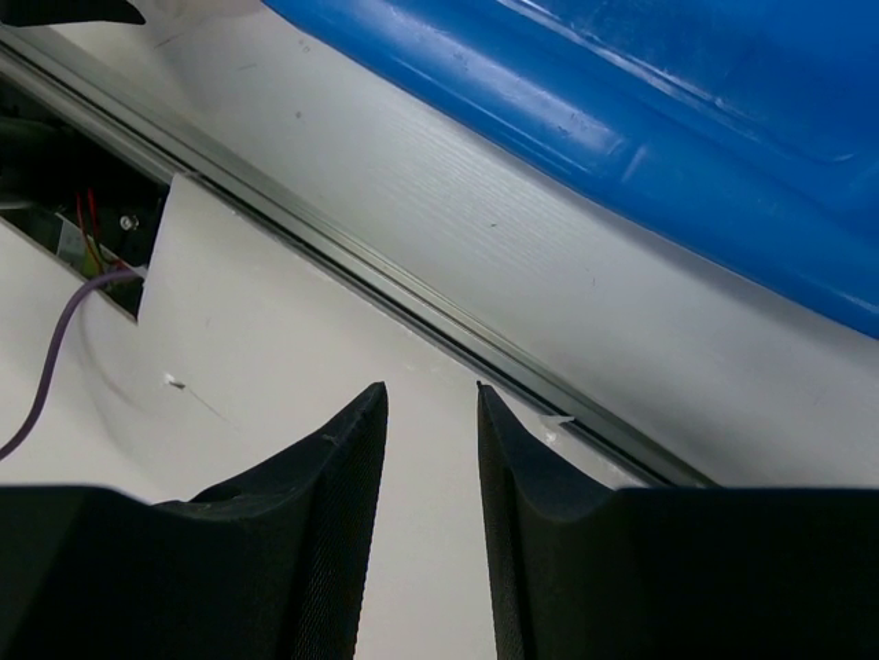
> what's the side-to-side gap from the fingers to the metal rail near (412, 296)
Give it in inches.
Left: 0.8in.
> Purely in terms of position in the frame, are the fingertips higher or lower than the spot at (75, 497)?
Higher.
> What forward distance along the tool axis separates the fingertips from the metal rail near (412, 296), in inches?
About 5.9in.
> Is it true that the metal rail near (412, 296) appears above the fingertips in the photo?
Yes.
